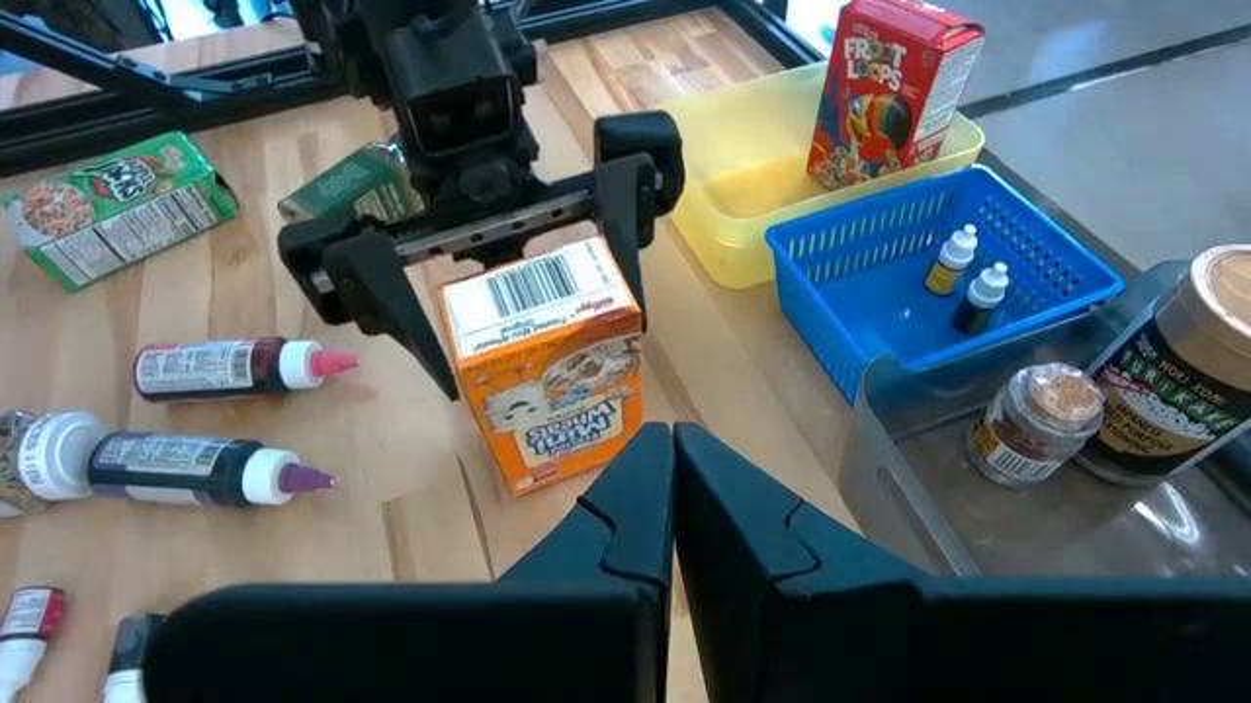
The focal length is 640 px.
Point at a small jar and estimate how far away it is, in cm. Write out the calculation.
Location: (1040, 420)
Opposite edges: (985, 474), (1084, 375)
Apparent span = sqrt((1084 - 985)**2 + (474 - 375)**2) = 140 px
Physical span ~ 6.5 cm
Depth = focal length * physical span / apparent span = 640 * 6.5 / 140 = 29.7 cm
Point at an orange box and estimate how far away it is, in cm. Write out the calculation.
Location: (544, 315)
Opposite edges: (465, 395), (639, 338)
Apparent span = sqrt((639 - 465)**2 + (395 - 338)**2) = 183 px
Physical span ~ 7.0 cm
Depth = focal length * physical span / apparent span = 640 * 7.0 / 183 = 24.5 cm
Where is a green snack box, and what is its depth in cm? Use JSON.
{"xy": [110, 211], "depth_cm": 42.6}
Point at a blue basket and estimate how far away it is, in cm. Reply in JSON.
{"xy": [857, 250], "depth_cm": 39.3}
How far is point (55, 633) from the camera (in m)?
0.298
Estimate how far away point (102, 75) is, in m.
0.494
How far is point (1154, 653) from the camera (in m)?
0.037
